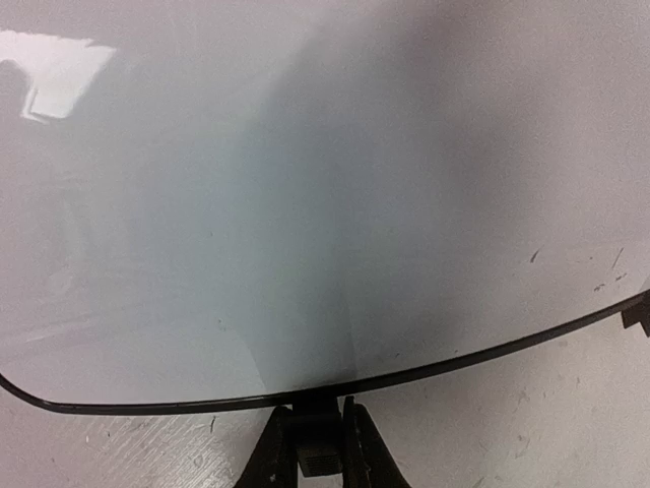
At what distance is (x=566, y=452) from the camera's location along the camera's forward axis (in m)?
0.108

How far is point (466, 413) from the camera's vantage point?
108mm

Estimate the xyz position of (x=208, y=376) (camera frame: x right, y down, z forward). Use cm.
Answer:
(-3.2, 3.9, 9.5)

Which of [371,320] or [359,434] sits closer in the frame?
[359,434]

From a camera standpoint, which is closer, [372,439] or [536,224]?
[372,439]

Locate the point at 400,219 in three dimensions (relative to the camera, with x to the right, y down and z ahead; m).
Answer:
(0.024, -0.007, 0.099)

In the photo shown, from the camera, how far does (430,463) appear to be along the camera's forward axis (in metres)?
0.106

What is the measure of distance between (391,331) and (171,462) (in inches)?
3.46

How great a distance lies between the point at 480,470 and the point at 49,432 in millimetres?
168

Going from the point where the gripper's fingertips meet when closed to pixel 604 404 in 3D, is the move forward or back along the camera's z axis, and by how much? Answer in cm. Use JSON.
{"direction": "forward", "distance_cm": 1.9}

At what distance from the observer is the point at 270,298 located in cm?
9.6

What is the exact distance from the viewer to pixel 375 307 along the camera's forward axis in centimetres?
10.0

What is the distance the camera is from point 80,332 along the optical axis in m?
0.093

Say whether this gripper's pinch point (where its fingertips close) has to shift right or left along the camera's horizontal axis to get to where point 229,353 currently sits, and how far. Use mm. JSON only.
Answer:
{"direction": "left", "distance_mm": 28}

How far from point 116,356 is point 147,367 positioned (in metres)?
0.011

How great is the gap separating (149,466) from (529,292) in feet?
0.479

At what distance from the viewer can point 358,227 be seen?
9.8 cm

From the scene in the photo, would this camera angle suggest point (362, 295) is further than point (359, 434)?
Yes

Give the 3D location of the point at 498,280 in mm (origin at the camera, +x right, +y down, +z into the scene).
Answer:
(59, 11, 103)

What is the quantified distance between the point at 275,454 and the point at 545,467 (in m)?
0.124

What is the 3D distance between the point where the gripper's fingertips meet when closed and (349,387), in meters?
0.013

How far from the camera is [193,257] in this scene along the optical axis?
9.4 cm

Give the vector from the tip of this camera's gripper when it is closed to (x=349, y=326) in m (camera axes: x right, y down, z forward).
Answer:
(0.007, -0.028, 0.005)

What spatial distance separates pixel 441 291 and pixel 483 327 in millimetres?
22

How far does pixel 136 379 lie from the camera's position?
94mm
